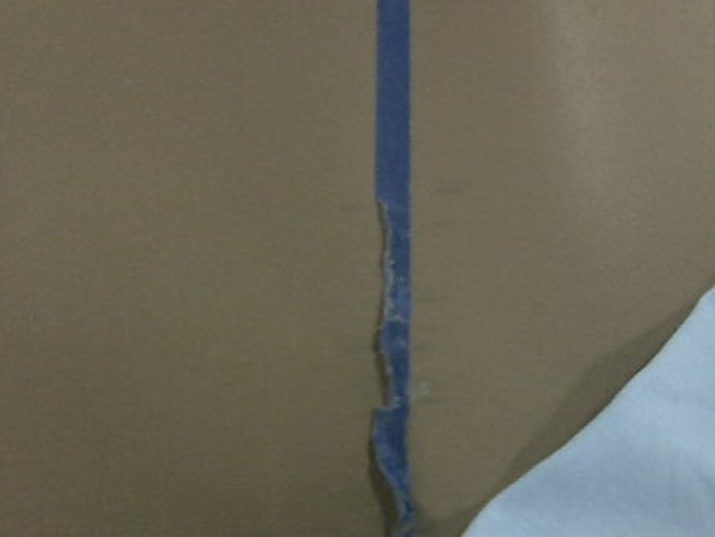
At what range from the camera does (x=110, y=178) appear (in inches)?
8.34

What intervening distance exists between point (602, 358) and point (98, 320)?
14.7 cm

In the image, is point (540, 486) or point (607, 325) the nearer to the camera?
point (540, 486)

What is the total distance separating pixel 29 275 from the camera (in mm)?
200

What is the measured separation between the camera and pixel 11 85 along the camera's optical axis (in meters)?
0.22

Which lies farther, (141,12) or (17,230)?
(141,12)

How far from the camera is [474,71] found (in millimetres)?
237

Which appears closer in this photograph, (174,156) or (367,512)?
(367,512)

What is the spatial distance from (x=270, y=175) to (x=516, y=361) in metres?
0.09

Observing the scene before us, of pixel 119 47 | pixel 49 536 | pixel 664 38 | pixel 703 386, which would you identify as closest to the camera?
pixel 49 536

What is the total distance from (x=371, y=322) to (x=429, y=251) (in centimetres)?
2.9

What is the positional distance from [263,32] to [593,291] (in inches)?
5.30

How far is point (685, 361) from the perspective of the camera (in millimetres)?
206

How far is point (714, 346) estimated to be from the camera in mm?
209

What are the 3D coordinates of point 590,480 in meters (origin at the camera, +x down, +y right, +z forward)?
(0.059, 0.065, 0.190)

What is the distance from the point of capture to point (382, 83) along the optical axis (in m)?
0.23

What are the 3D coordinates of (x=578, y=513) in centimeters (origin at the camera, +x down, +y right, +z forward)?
(6.7, 6.1, 18.7)

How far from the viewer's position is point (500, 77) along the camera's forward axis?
23.7cm

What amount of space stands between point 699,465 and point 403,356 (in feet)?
0.30

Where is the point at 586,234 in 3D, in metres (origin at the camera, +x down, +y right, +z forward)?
(-0.011, 0.073, 0.222)

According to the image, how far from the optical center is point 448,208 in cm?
21.9

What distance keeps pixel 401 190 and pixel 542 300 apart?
0.06m

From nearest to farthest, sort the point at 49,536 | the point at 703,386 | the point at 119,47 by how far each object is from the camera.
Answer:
the point at 49,536
the point at 703,386
the point at 119,47
